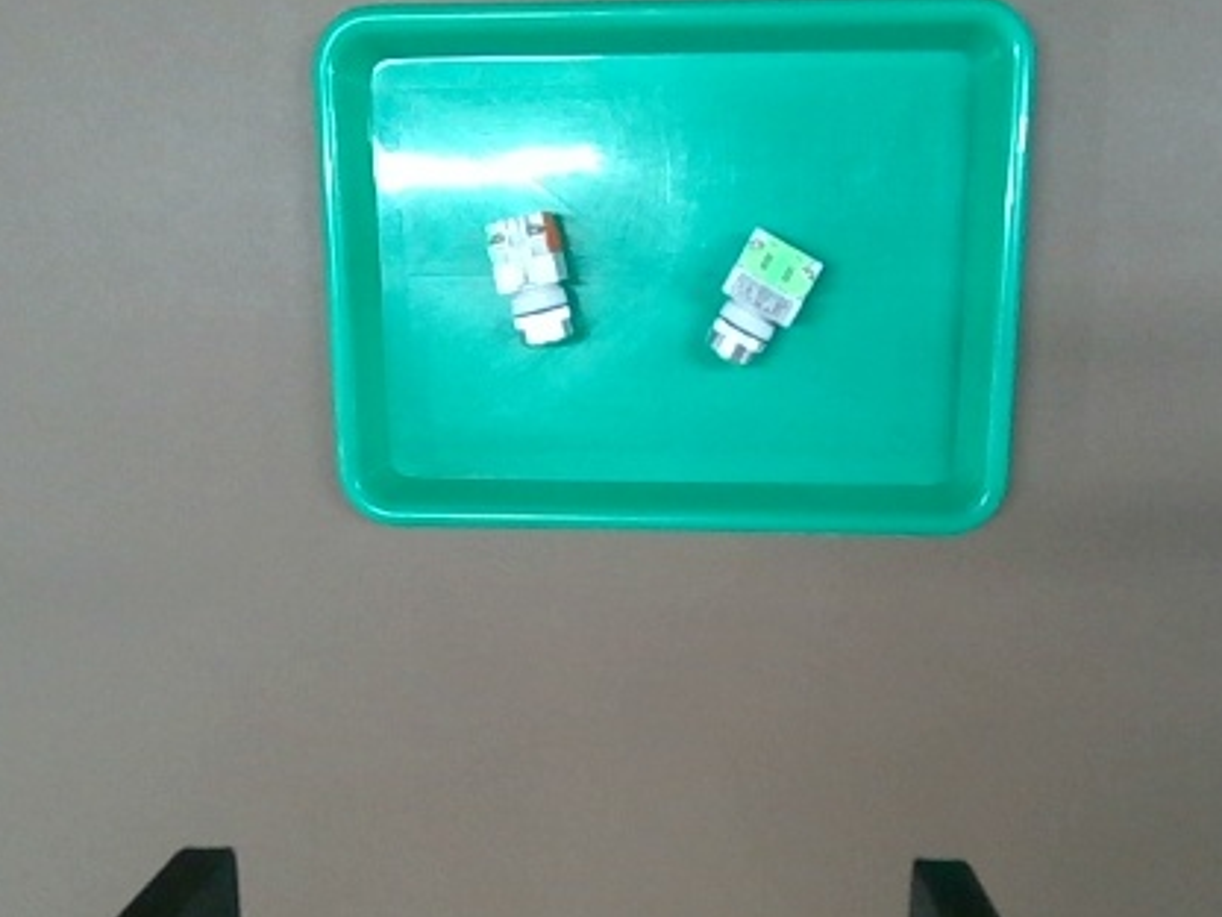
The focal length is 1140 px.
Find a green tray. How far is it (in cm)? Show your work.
Position in the image: (856, 127)
Edges: (330, 264), (1017, 264)
Apparent size = 1017 − 330 = 687 px
Actual size ≈ 33.5 cm
Distance = focal length × actual size ÷ apparent size = 1140 × 33.5 ÷ 687 = 55.6 cm
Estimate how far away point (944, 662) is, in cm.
61.2
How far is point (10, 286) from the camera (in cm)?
60.3
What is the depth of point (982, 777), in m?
0.625
